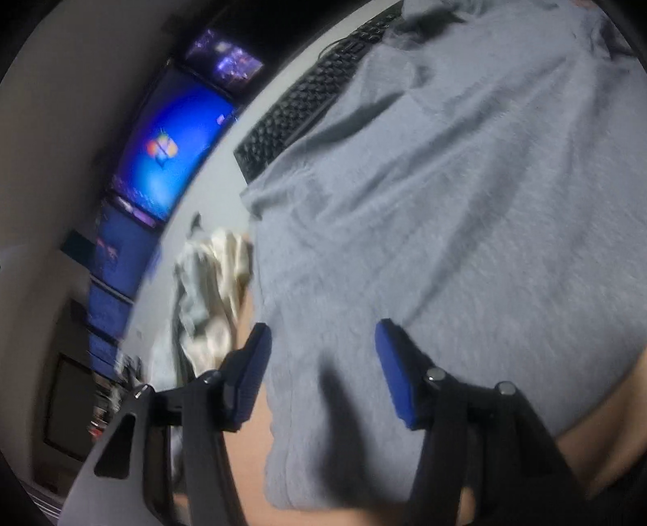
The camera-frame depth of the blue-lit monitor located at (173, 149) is 60.9 cm.
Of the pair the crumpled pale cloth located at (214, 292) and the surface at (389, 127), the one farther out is the crumpled pale cloth located at (214, 292).
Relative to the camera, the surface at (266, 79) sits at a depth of 54.1 cm.
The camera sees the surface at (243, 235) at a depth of 31.9 cm.
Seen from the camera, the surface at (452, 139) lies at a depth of 13.6 cm.
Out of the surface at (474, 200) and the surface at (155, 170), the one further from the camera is the surface at (155, 170).
